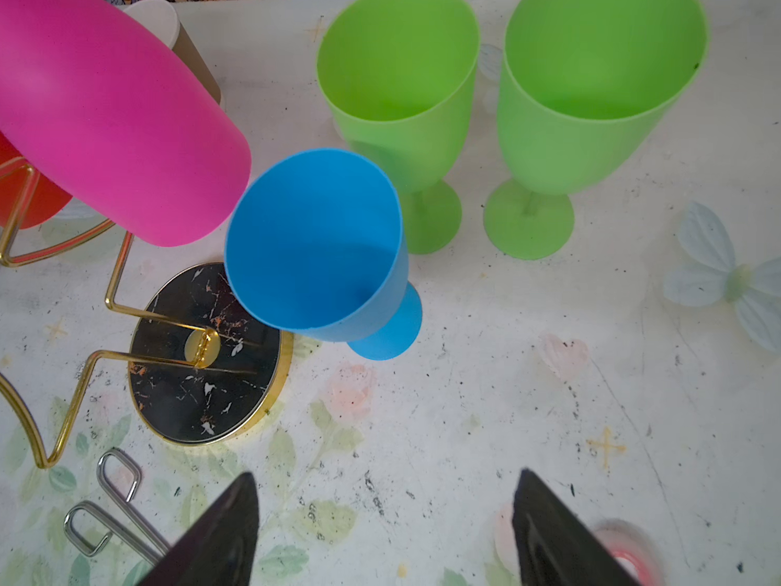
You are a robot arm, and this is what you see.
The camera sees the tan cup at (x=153, y=11) at a depth of 0.339 m.
For alignment with the tan cup at (x=153, y=11), the direction of travel is left.
In the eye-in-hand camera, the up/down gap between the gripper's aim and the tan cup at (x=153, y=11) is 0.160 m up.
